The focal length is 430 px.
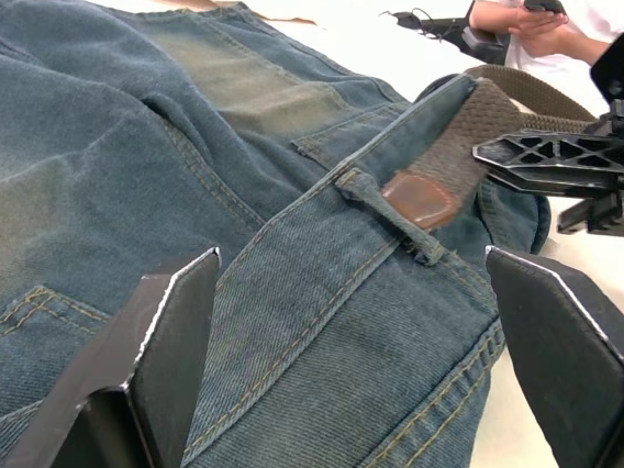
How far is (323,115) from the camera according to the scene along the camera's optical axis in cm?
32.7

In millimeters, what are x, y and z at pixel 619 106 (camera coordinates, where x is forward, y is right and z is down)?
(200, 145, -61)

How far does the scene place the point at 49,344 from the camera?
0.142m

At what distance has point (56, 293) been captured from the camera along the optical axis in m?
0.156

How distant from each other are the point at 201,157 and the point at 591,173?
0.188m

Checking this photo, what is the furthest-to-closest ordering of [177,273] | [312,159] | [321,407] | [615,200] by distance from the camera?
1. [312,159]
2. [615,200]
3. [321,407]
4. [177,273]

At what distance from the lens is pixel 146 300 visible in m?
0.072

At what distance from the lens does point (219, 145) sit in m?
0.239

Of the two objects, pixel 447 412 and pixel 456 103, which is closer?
pixel 447 412

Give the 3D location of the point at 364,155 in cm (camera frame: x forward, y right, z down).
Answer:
(20.6, 2.5, -3.8)

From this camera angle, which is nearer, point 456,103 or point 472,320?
point 472,320

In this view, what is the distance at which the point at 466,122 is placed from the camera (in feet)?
0.761

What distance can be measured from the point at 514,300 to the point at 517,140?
13.9cm

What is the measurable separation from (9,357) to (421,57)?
0.529 meters

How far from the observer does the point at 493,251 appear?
100 millimetres

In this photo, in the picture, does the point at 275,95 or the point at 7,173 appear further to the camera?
the point at 275,95

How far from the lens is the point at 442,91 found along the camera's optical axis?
234mm

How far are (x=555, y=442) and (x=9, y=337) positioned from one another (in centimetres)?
15.6

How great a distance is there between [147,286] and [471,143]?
0.632 ft

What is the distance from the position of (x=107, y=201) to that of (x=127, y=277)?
0.153 feet

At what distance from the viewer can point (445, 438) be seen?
139 mm

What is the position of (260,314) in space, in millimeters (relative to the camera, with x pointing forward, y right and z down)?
(160, -19, 30)

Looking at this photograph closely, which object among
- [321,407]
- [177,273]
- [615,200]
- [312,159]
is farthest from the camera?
[312,159]
